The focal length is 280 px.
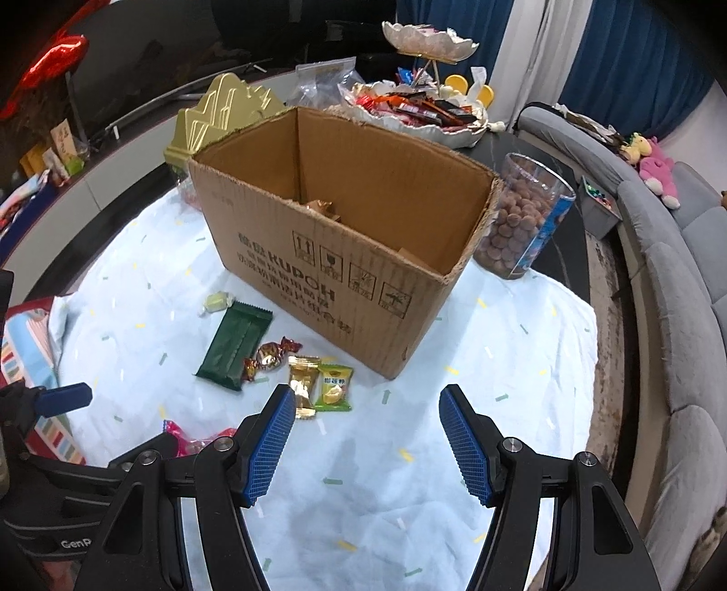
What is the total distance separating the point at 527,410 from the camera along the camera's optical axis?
0.242 metres

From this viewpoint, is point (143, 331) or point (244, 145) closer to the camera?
point (244, 145)

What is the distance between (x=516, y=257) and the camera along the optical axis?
0.997ft

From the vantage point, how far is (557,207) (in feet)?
0.776

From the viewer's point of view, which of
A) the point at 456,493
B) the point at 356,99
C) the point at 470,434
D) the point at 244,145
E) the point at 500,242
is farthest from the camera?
the point at 356,99

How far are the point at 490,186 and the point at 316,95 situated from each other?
444 millimetres

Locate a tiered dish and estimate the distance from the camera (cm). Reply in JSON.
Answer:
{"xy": [418, 105], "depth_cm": 36.8}

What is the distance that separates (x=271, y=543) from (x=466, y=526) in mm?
165

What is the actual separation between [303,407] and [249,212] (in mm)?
160

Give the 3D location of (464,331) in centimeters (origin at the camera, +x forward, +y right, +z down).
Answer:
(28.5, 10.3, 2.0)

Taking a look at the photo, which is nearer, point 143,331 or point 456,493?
point 456,493

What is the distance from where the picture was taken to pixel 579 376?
10.45 inches

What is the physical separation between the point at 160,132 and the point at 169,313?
1.116 meters

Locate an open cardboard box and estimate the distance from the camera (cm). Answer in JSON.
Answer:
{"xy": [336, 255], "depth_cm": 15.2}

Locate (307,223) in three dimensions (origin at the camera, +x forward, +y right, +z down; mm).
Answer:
(145, -33, -48)

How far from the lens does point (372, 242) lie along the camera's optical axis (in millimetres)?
131

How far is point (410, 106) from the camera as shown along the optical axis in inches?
14.56

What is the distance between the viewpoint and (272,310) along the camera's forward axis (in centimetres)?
27.7

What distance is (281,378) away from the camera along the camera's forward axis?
0.788 feet
